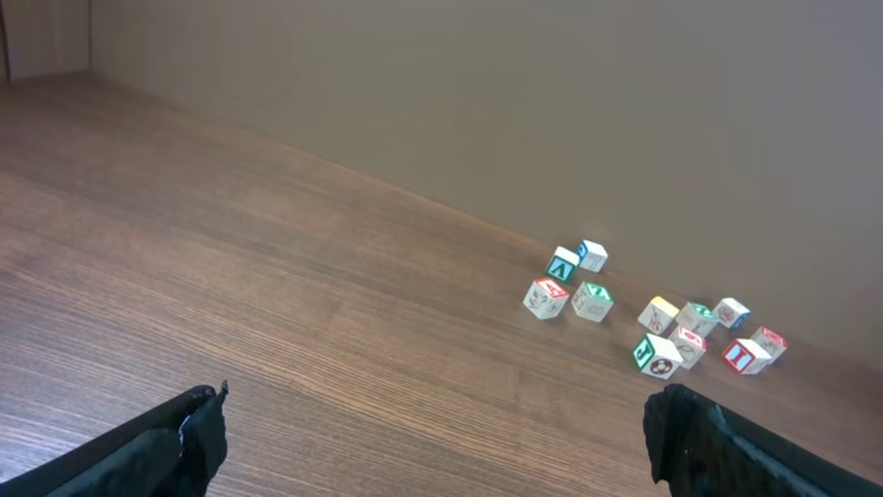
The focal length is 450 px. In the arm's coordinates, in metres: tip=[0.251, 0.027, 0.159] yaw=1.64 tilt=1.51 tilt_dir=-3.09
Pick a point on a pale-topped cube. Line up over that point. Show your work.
Pale-topped cube: pixel (657, 356)
Where the gripper would land: below the picture
Gap right in the picture ≈ 0.276 m
Gap up in the picture ≈ 0.263 m
Picture right, in the arm's axes = (cos(yaw), sin(yaw)) = (cos(1.64), sin(1.64)) = (-0.069, 0.998)
Picture up, in the arm's axes = (-sin(yaw), cos(yaw)) = (-0.998, -0.069)
Move = gap right * picture right + gap up * picture up = 0.276 * (-0.069, 0.998) + 0.263 * (-0.998, -0.069) = (-0.282, 0.257) m
New position = tip + move = (0.251, 0.027) + (-0.282, 0.257) = (-0.031, 0.284) m
Distance to move = sqrt((-0.282)^2 + 0.257^2) = 0.382 m
Lined up already (within 0.02 m)? 0.382 >= 0.02, so no
